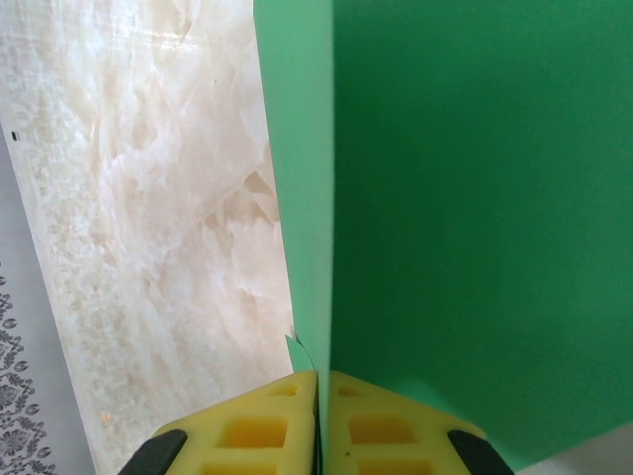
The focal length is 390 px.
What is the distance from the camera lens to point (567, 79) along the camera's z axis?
0.229 ft

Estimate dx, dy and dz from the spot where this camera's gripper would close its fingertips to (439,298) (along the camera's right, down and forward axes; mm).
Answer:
(29, -22, 1)

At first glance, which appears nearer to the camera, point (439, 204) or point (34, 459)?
point (439, 204)

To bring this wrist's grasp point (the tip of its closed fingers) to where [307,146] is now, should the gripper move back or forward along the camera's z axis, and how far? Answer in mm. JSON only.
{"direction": "forward", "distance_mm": 21}

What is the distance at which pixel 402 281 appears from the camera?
100mm

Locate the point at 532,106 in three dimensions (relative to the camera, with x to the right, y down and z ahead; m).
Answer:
(0.042, -0.026, 0.074)

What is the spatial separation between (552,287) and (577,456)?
3.6 centimetres

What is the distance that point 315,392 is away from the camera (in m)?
0.077

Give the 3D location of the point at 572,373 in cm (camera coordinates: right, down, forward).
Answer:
(5.2, 2.7, 7.8)

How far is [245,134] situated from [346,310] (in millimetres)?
71

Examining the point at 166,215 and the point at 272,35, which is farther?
the point at 166,215

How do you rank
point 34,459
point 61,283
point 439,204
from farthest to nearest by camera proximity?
point 34,459 → point 61,283 → point 439,204

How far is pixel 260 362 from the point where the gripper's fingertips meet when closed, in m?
0.071

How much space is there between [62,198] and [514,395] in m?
0.378

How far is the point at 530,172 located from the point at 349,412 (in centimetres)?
5.8

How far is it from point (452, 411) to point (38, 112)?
410mm

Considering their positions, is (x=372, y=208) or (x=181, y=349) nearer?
(x=372, y=208)

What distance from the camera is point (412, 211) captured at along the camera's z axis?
3.71 inches

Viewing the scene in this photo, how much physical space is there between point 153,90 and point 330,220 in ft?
0.404

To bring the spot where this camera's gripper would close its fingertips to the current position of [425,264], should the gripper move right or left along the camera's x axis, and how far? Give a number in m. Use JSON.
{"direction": "right", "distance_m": 0.026}

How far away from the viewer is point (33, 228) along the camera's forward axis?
0.479 m

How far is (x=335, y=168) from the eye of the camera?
0.349 ft

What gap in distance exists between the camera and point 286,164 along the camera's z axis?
124 millimetres

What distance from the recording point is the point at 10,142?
1.564 feet

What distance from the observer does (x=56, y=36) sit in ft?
0.879

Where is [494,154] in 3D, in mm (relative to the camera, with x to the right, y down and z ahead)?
(37, -18, 80)

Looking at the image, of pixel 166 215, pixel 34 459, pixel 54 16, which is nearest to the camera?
pixel 166 215
